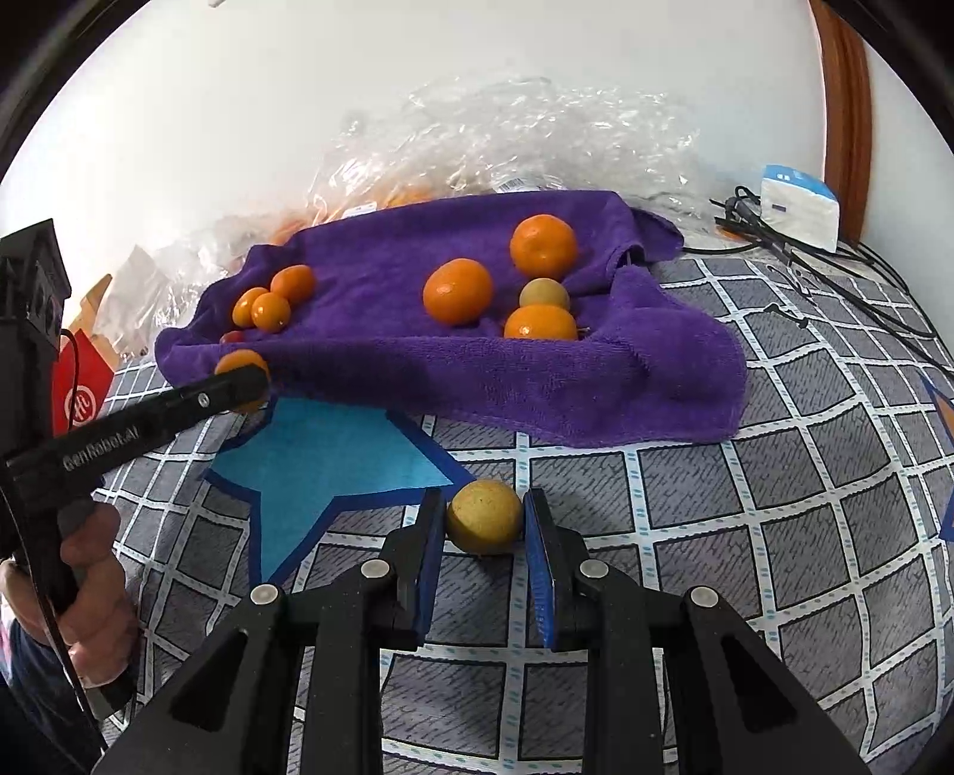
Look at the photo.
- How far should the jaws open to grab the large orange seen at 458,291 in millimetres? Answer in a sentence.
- The physical width of the large orange seen at 458,291 comes out to 39 mm.
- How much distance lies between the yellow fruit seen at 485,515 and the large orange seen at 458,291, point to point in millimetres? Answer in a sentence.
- The yellow fruit seen at 485,515 and the large orange seen at 458,291 sit about 124 mm from each other.
